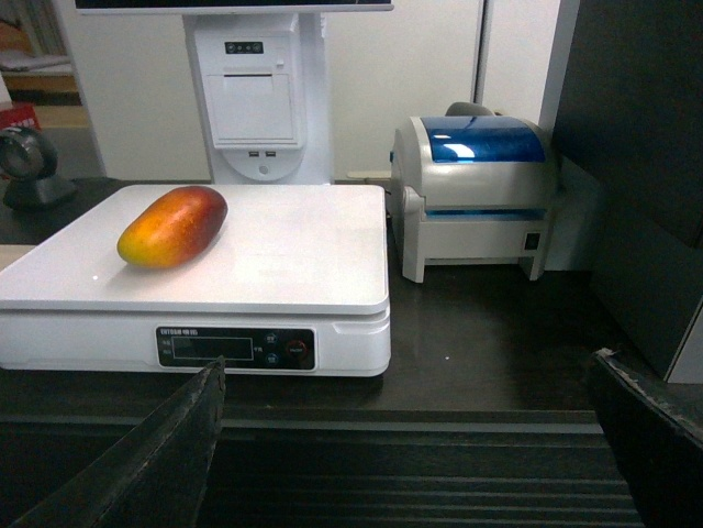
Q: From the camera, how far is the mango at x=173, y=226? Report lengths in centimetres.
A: approx. 37.7 centimetres
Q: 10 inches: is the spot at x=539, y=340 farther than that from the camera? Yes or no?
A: yes
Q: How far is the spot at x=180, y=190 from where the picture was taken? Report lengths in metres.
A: approx. 0.409 metres
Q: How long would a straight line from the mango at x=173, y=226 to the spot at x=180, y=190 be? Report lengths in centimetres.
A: approx. 4.8 centimetres
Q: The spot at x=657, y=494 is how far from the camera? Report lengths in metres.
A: approx. 0.077 metres
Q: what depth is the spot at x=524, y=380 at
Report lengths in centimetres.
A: approx. 40.7 centimetres
